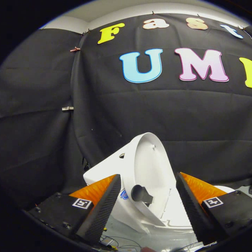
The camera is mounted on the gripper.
<question>What's the distance to the spot at pixel (104, 157) from the camera position (centimetres)?</question>
<answer>107.9 cm from the camera.</answer>
<question>Find the depth of the spot at pixel (207, 93). (in centimetres)</question>
<answer>Estimated at 57.4 cm.</answer>
<question>Range to the spot at pixel (120, 111) (centimetres)?</question>
<answer>It's about 86.3 cm away.</answer>
